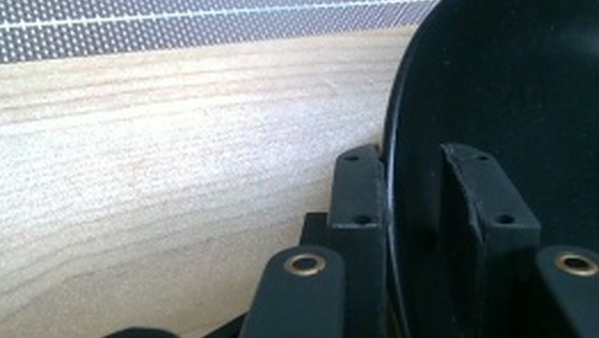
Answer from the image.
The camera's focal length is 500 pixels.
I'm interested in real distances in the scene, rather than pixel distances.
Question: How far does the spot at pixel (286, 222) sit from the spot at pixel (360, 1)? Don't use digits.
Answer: Ten centimetres

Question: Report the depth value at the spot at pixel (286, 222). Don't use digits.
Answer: Fifteen centimetres

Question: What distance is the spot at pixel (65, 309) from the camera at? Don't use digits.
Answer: Thirteen centimetres

